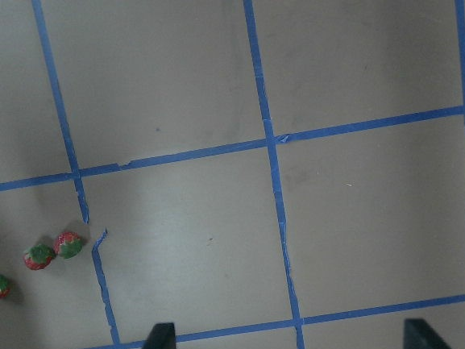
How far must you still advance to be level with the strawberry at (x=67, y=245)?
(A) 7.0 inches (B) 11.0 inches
(B)

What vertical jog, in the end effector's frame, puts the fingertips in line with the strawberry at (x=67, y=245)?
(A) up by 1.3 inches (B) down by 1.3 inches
(B)

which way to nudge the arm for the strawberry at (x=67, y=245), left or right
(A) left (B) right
(A)

